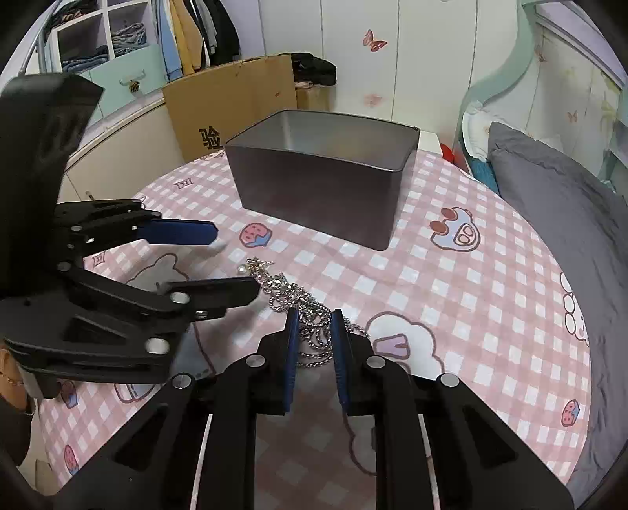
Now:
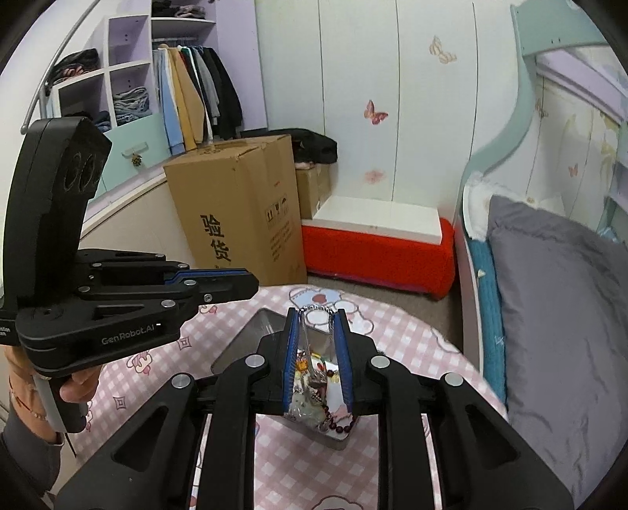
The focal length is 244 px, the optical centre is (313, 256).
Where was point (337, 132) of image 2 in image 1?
[336, 58]
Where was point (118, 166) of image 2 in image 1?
[115, 94]
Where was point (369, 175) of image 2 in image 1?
[368, 98]
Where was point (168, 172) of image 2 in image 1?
[166, 94]
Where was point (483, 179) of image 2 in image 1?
[482, 109]
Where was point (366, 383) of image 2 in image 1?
on the gripper
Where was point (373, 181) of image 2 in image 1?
[372, 104]
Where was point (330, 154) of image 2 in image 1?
[329, 76]
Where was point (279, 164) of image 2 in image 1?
[280, 76]
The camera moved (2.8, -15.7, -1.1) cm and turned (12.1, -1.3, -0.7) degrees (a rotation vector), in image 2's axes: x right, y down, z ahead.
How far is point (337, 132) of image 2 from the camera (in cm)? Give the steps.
Match in image 1: (336, 58)
Lens distortion: too large to triangulate
Depth by eye ≈ 116.5 cm
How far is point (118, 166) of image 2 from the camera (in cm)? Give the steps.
Match in image 1: (115, 94)
Lens distortion: too large to triangulate
Depth by eye ≈ 69.0 cm
